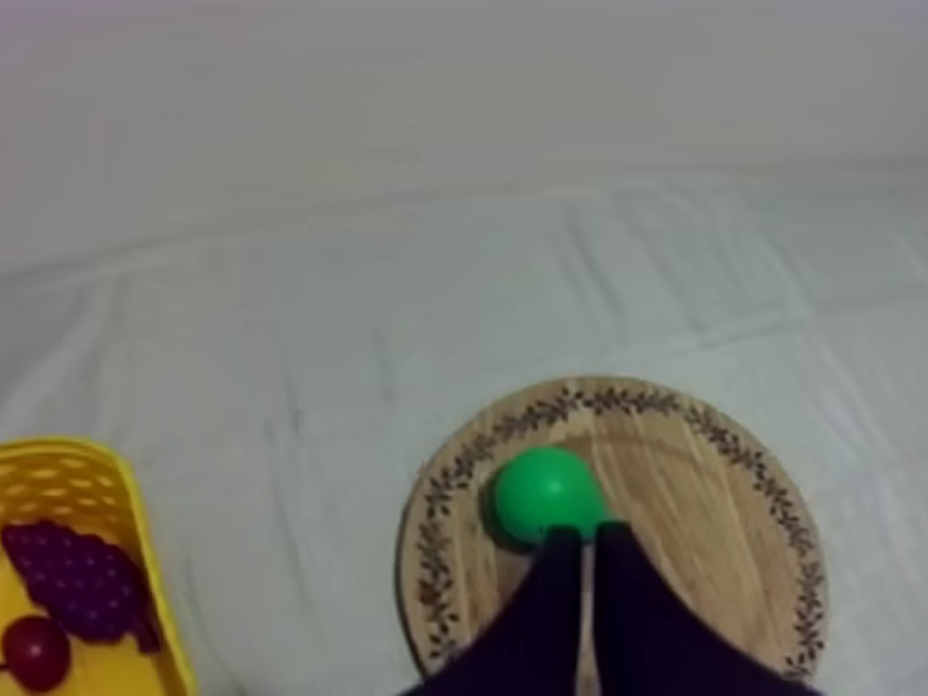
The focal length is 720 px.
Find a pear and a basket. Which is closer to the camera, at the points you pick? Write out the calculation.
Pear: at (547, 495), depth ≈ 46.4 cm
Basket: at (89, 472), depth ≈ 36.6 cm
Comparison: 36.6 < 46.4
Closer to the camera: basket
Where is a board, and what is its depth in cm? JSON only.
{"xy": [708, 539], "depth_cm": 51.9}
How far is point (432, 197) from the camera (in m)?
0.687
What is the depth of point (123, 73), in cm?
44.8
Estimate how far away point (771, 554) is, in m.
0.518
